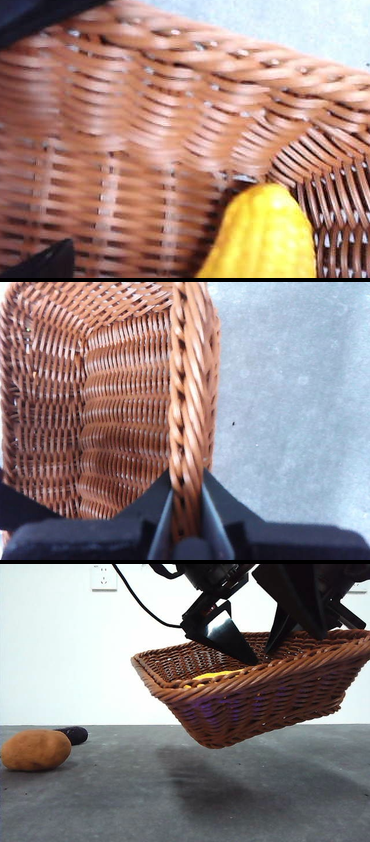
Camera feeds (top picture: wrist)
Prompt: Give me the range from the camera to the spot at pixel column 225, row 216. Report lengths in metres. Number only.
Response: 0.183

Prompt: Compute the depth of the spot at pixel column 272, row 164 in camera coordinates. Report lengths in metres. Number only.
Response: 0.201

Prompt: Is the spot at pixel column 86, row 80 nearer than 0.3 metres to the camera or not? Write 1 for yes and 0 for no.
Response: 1

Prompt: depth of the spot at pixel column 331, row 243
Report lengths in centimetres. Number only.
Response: 18.1

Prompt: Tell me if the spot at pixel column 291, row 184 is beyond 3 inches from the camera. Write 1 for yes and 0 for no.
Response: 1

